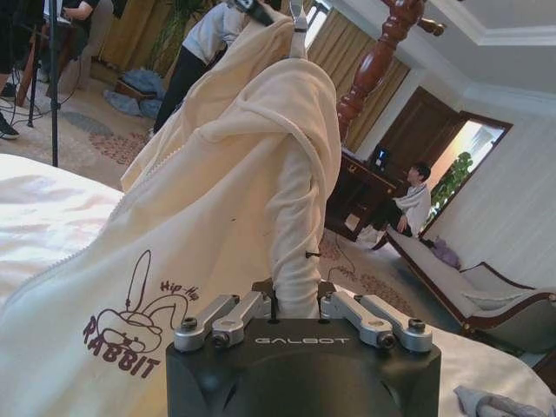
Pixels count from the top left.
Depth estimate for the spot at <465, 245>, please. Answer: approximately 3.974 m
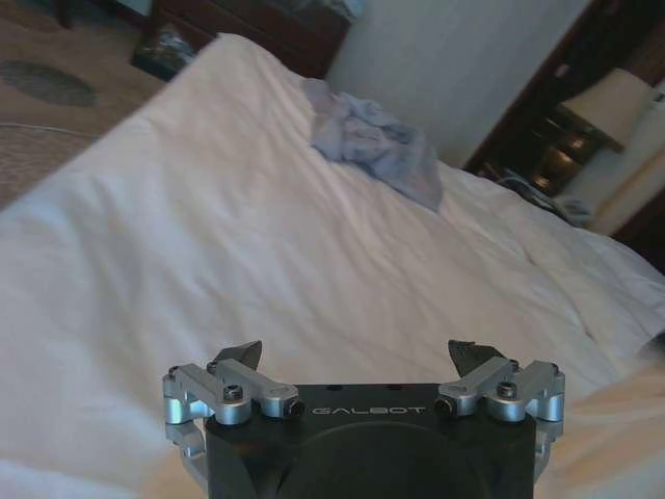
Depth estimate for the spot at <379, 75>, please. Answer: approximately 3.320 m
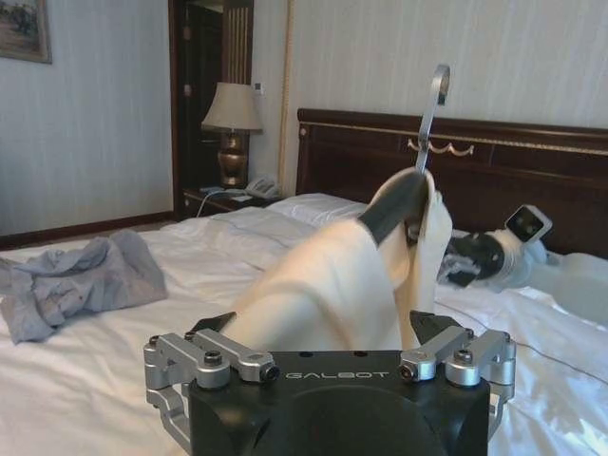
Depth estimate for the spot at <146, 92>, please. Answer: approximately 3.454 m
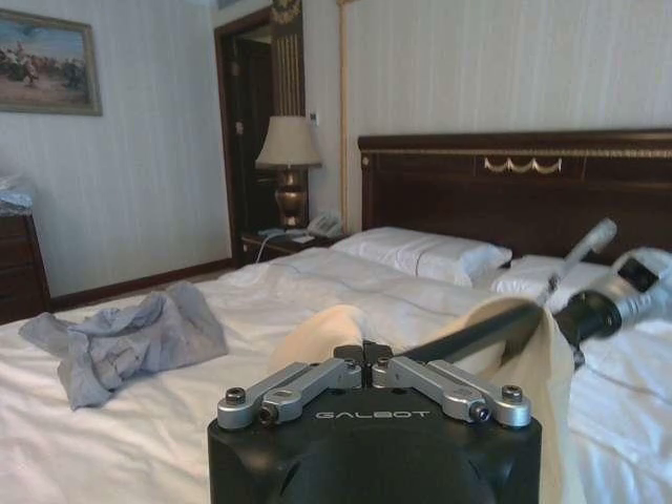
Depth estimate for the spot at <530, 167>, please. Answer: approximately 1.840 m
